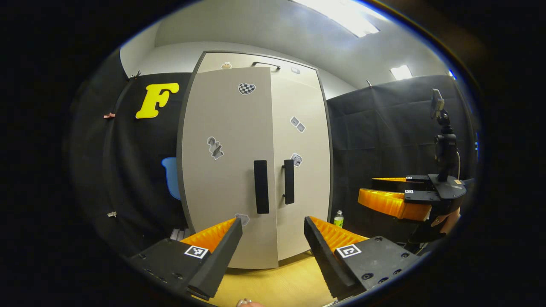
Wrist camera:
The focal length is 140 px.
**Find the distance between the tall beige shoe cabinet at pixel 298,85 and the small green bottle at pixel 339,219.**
The distance is about 89.7 cm.

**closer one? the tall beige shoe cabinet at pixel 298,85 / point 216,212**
The closer one is point 216,212.

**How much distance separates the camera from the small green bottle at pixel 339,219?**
Depth: 72.7 cm.

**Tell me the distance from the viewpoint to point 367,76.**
163.5 cm, roughly.

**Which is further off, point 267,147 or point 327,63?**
My answer is point 327,63.

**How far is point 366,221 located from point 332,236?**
Close to 127.0 cm.

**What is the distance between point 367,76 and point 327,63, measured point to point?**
About 84.3 cm apart.

